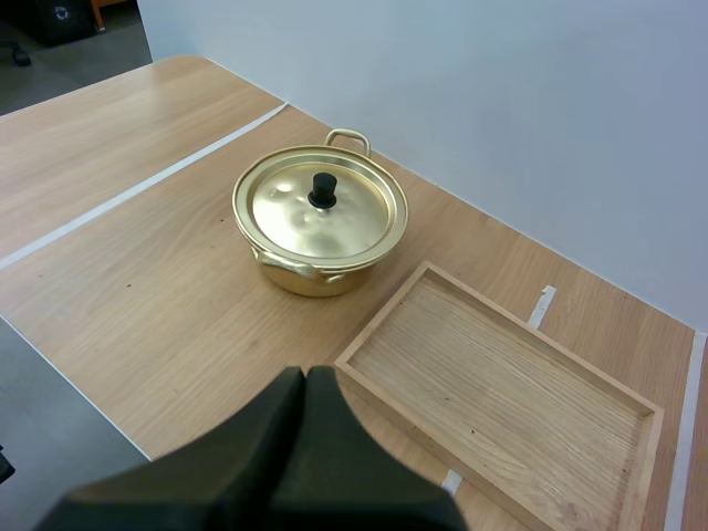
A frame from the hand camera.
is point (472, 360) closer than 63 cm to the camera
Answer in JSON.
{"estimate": true}

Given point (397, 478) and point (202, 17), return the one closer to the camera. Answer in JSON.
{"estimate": "point (397, 478)"}

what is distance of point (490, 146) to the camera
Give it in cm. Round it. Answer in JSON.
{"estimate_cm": 50}

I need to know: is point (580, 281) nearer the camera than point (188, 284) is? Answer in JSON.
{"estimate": false}

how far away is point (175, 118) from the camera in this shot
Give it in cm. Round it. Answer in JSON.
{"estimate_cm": 59}

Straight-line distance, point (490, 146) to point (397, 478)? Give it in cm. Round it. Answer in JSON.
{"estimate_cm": 50}

